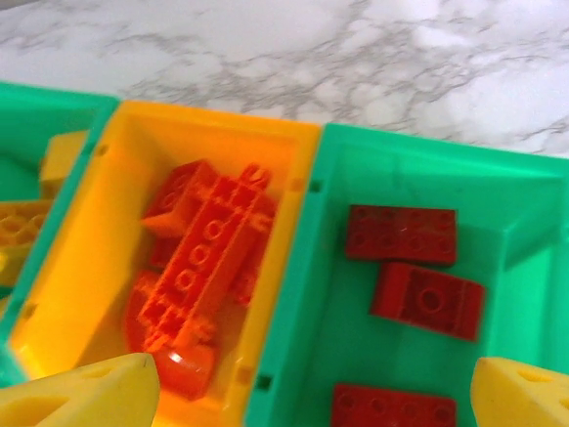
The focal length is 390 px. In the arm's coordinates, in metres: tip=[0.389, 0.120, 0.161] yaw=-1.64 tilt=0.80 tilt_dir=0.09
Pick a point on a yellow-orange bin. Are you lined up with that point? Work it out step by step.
Yellow-orange bin: pixel (68, 327)
Going straight down, the gripper lands at: (355, 373)
Error right in the image ≈ -0.147 m
Error up in the image ≈ 0.022 m
Image right, in the arm's axes = (cos(yaw), sin(yaw)) = (cos(-1.64), sin(-1.64)) = (-0.069, -0.998)
Image up, in the arm's axes = (-sin(yaw), cos(yaw)) = (0.998, -0.069)
Move = error right * image right + error up * image up = -0.147 * (-0.069, -0.998) + 0.022 * (0.998, -0.069) = (0.032, 0.145) m
Target = tip + move = (0.389, 0.120) + (0.032, 0.145) = (0.421, 0.265) m
Distance to move = sqrt(0.032^2 + 0.145^2) = 0.148 m
Lined up (within 0.02 m)? 0.148 >= 0.02, so no
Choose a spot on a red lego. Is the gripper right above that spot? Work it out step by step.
Red lego: pixel (383, 422)
Going straight down, the gripper lands at: (355, 373)
Error right in the image ≈ 0.015 m
Error up in the image ≈ -0.023 m
Image right, in the arm's axes = (cos(yaw), sin(yaw)) = (cos(-1.64), sin(-1.64)) = (-0.069, -0.998)
Image up, in the arm's axes = (-sin(yaw), cos(yaw)) = (0.998, -0.069)
Move = error right * image right + error up * image up = 0.015 * (-0.069, -0.998) + (-0.023) * (0.998, -0.069) = (-0.024, -0.013) m
Target = tip + move = (0.389, 0.120) + (-0.024, -0.013) = (0.365, 0.107) m
Distance to move = sqrt((-0.024)^2 + (-0.013)^2) = 0.027 m
Lined up (within 0.02 m)? 0.027 >= 0.02, so no
